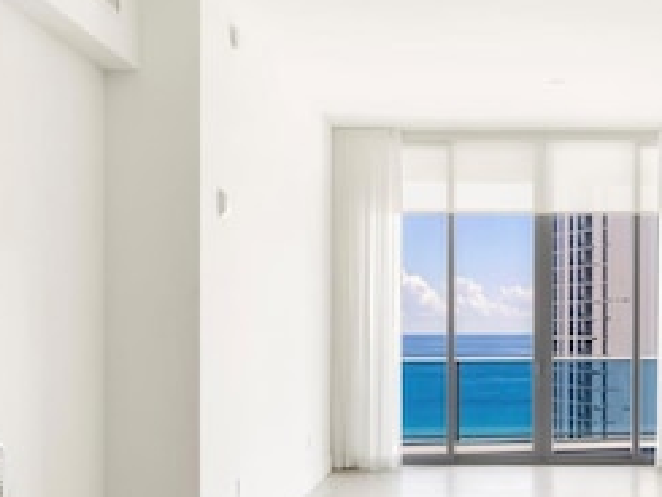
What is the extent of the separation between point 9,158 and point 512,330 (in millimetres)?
6647

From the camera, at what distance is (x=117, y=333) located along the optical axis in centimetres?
514

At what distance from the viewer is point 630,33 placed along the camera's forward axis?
6.27 meters

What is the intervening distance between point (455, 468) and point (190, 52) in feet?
16.9

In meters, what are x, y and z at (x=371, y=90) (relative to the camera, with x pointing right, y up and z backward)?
(0.33, 1.19, -8.04)

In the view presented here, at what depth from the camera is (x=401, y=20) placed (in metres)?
6.22

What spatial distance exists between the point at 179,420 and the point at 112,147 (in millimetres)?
1341

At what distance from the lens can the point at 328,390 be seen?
364 inches

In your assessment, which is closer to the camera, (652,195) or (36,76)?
(36,76)

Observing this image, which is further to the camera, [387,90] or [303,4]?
[387,90]

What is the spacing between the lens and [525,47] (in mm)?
6654

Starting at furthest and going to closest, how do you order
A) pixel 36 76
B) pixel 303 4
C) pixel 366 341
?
pixel 366 341 > pixel 303 4 > pixel 36 76

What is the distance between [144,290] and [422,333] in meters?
5.24

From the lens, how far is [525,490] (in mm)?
7836

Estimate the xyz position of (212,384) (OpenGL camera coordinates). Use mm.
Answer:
(-584, -696, -5344)

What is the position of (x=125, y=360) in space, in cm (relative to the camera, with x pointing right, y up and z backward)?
(-95, -54, -511)

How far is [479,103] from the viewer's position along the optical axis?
27.5 feet

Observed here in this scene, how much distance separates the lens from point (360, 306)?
9.22 m

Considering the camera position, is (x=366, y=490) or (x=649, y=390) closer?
(x=366, y=490)

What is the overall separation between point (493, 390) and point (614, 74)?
10.3 m

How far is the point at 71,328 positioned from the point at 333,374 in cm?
479

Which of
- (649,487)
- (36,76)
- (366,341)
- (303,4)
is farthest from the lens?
(366,341)

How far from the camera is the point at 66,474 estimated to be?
4.64m
